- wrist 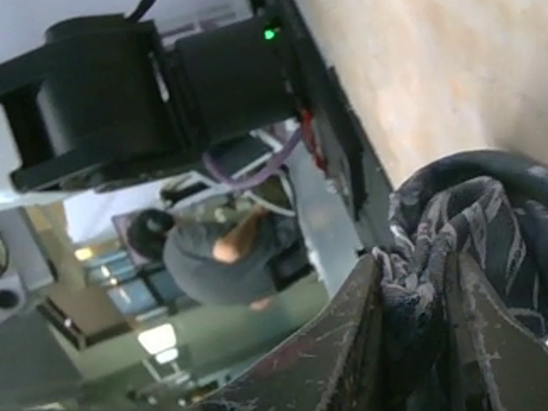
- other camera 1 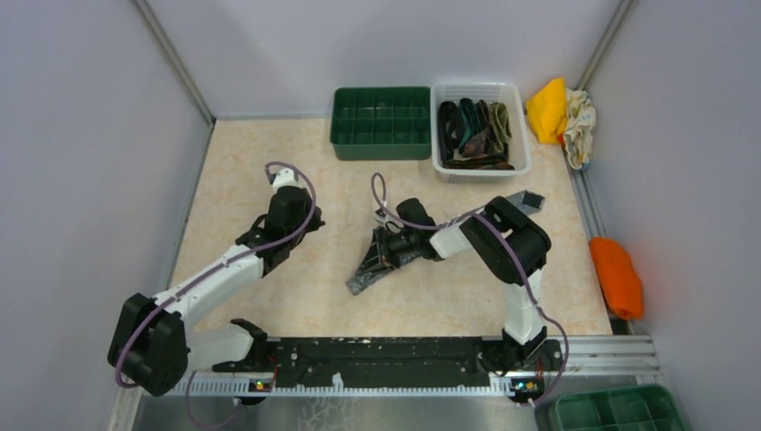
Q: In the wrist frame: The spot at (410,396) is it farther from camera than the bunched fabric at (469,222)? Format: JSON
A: {"estimate": false}
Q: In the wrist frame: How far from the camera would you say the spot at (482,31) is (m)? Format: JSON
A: {"estimate_m": 0.157}
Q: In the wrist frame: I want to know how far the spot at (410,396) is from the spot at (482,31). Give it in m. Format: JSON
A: {"estimate_m": 0.082}
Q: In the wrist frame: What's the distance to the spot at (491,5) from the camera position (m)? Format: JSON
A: {"estimate_m": 0.148}
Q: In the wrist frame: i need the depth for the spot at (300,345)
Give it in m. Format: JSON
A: {"estimate_m": 0.097}
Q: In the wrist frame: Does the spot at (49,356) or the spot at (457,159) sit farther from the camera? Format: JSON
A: {"estimate": "spot at (49,356)"}
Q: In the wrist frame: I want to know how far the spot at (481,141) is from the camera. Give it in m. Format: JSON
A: {"estimate_m": 0.186}
